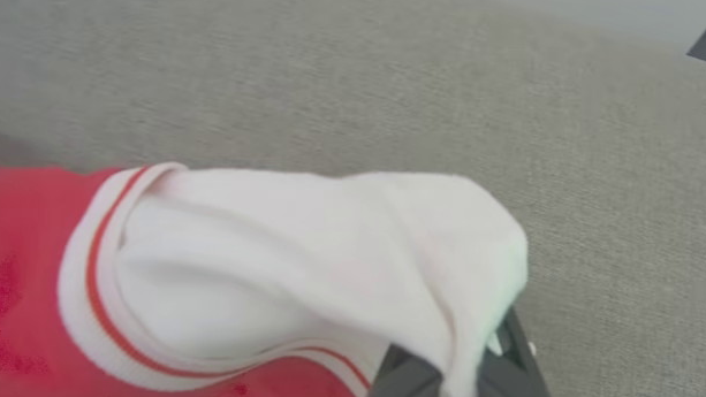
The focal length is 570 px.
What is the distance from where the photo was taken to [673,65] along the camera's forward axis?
13.65 inches

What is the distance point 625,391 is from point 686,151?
150mm

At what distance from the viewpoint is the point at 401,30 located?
1.114 ft

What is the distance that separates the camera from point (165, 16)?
1.081ft

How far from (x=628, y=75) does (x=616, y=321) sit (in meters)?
0.165

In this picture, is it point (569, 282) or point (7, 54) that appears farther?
point (7, 54)

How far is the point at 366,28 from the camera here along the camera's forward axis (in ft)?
1.106

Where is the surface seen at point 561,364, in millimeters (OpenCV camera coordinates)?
(94, 75, 251)

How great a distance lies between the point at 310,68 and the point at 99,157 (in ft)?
0.362

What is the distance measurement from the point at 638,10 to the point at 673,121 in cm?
24.7

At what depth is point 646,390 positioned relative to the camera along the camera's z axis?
24.8cm

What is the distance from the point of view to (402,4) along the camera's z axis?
0.354 meters

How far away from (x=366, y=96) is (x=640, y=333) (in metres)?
0.184

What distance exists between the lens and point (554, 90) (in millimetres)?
324

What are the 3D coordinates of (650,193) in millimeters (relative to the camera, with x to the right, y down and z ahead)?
(162, -2, 293)

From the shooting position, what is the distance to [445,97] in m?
0.315

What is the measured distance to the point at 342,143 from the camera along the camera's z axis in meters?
0.295

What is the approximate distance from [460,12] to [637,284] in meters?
0.198

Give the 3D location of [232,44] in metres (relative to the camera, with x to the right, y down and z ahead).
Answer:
(-0.064, -0.084, 0.323)

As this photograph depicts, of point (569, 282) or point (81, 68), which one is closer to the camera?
point (569, 282)
